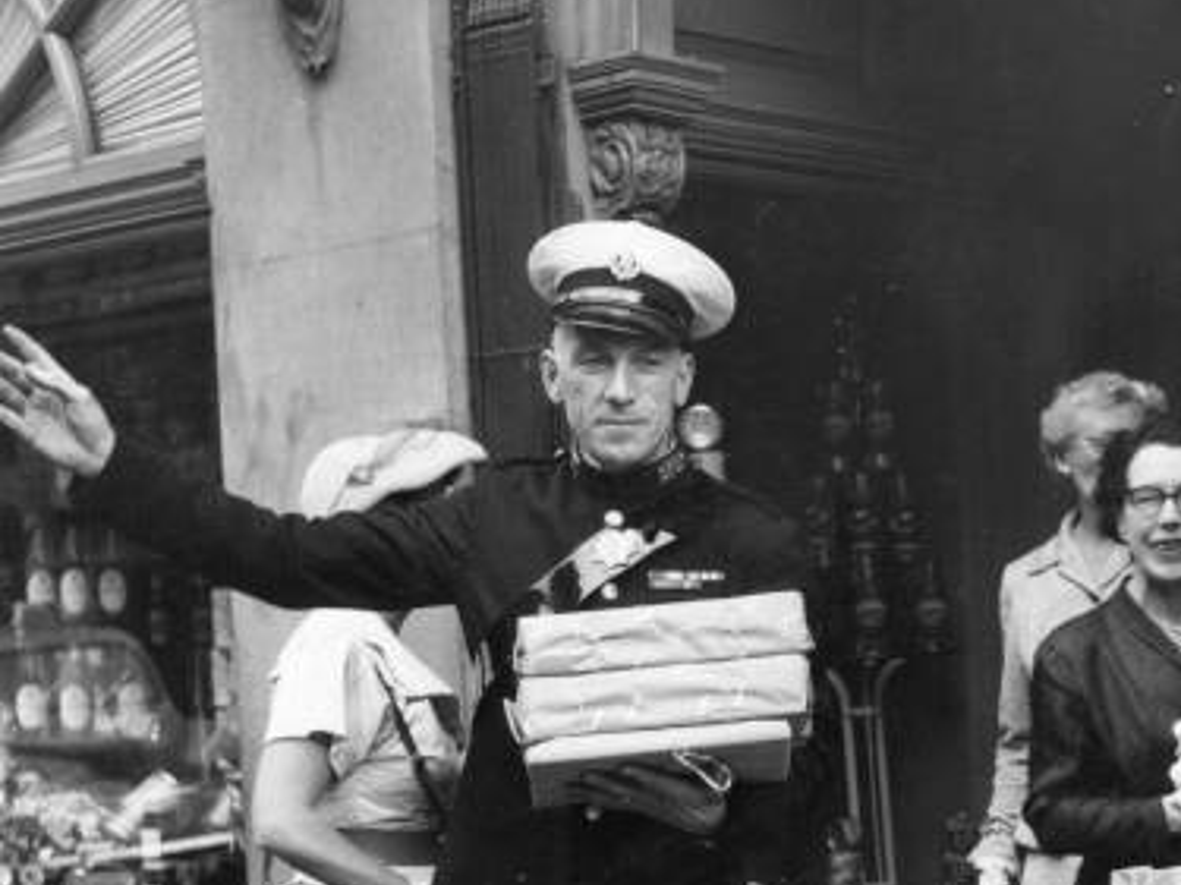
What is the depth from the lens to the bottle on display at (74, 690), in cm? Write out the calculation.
Opposite edges: (74, 645), (74, 735)
Actual size parallel to the image plane ≈ 25.1 cm
Size in the image = 735 - 645 = 90 px
Focal length ≈ 2560 px
Distance from the camera = focal length × actual size / size in the image = 2560 × 25.1 / 90 = 714.0 cm
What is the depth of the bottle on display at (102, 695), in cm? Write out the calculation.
Opposite edges: (98, 645), (105, 735)
Actual size parallel to the image plane ≈ 25.0 cm
Size in the image = √((105 - 98)² + (735 - 645)²) = 90 px
Distance from the camera = focal length × actual size / size in the image = 2560 × 25.0 / 90 = 711.1 cm
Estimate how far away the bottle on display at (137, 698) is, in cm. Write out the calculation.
Opposite edges: (139, 665), (137, 742)
Actual size parallel to the image plane ≈ 21.0 cm
Size in the image = √((139 - 137)² + (742 - 665)²) = 77 px
Distance from the camera = focal length × actual size / size in the image = 2560 × 21.0 / 77 = 698.2 cm
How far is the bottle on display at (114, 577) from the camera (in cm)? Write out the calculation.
Opposite edges: (104, 530), (116, 624)
Actual size parallel to the image plane ≈ 25.8 cm
Size in the image = √((116 - 104)² + (624 - 530)²) = 95 px
Distance from the camera = focal length × actual size / size in the image = 2560 × 25.8 / 95 = 695.2 cm
